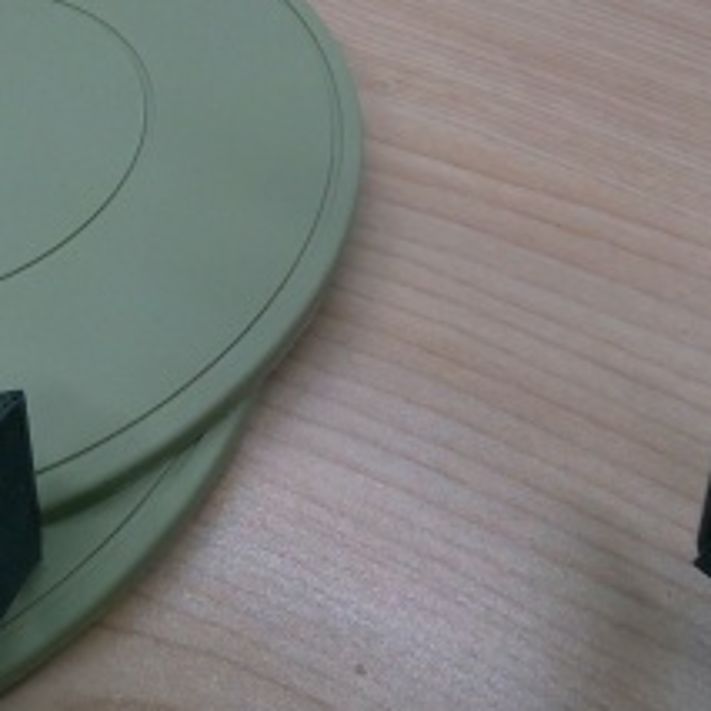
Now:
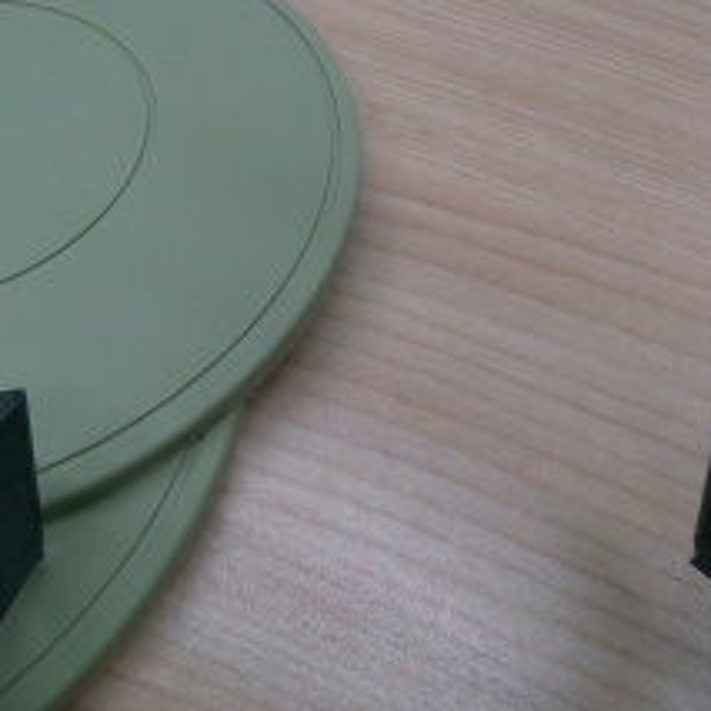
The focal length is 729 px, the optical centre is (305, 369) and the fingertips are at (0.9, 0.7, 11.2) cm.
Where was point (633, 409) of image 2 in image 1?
[652, 368]
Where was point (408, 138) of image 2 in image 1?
[438, 102]
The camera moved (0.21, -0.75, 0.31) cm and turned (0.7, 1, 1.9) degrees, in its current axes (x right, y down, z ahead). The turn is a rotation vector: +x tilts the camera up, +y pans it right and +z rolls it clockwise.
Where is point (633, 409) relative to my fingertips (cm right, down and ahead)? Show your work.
Match in image 1: (652, 368)
Lens distortion: small
With the camera's turn undone = (652, 368) rotated by (-0.7, -1, -1.9) degrees = (636, 366)
Parallax in y = 366 - 409 = -43 px
Pixels from centre = 366 - 369 = -3 px
Depth = (focal length × move down - pixels from centre × move ahead) / parallax = (729 × (-0.75) - (-3) × 0.31) / (-43) = (-546.75 - (-0.93)) / (-43) = -545.82 / (-43) = 12.7 cm
Right of the camera = (x - centre x) × depth / focal length = (633 - 305) × 12.7 / 729 = 5.7 cm
Down from the camera = (y - centre y) × depth / focal length = (409 - 369) × 12.7 / 729 = 0.7 cm
From the fingertips = (right, down, depth) - fingertips = (5.7, 0.7, 12.7) - (0.9, 0.7, 11.2) = (4.8, 0.0, 1.5) cm
Between the fingers? maybe
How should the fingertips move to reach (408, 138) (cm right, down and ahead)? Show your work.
Match in image 1: (438, 102)
Lens distortion: small
With the camera's turn undone = (438, 102) rotated by (-0.7, -1, -1.9) degrees = (416, 109)
Parallax in y = 109 - 138 = -29 px
Pixels from centre = 109 - 369 = -260 px
Depth = (focal length × move down - pixels from centre × move ahead) / parallax = (729 × (-0.75) - (-260) × 0.31) / (-29) = (-546.75 - (-80.6)) / (-29) = -466.15 / (-29) = 16.1 cm
Right of the camera = (x - centre x) × depth / focal length = (408 - 305) × 16.1 / 729 = 2.3 cm
Down from the camera = (y - centre y) × depth / focal length = (138 - 369) × 16.1 / 729 = -5.1 cm
From the fingertips = (right, down, depth) - fingertips = (2.3, -5.1, 16.1) - (0.9, 0.7, 11.2) = (1.4, -5.8, 4.9) cm
Between the fingers? no
